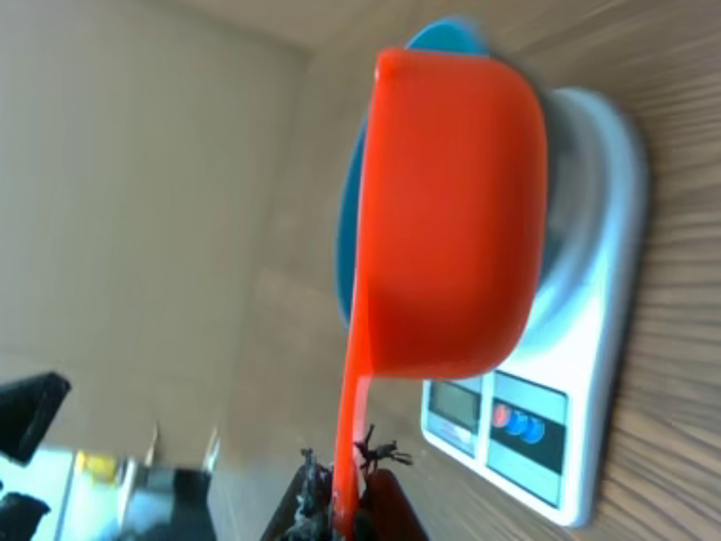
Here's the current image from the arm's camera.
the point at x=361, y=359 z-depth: 9 cm
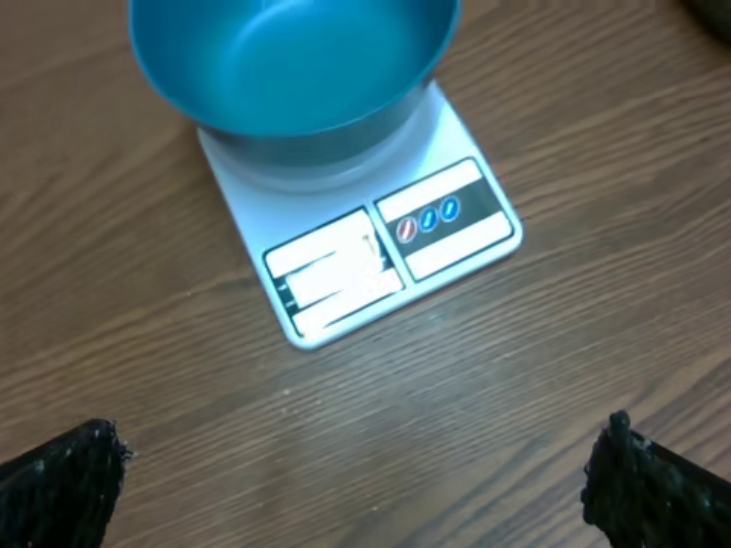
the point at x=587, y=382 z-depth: 28 cm
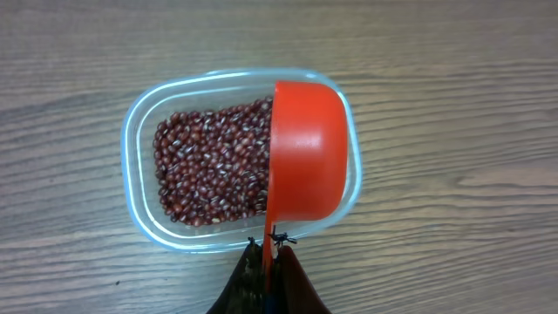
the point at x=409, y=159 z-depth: 28 cm
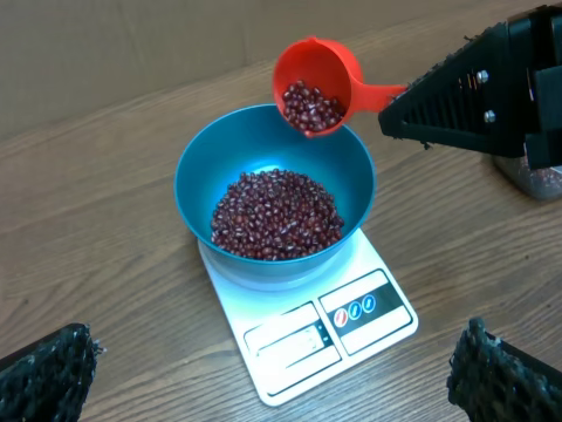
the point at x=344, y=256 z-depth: 36 cm
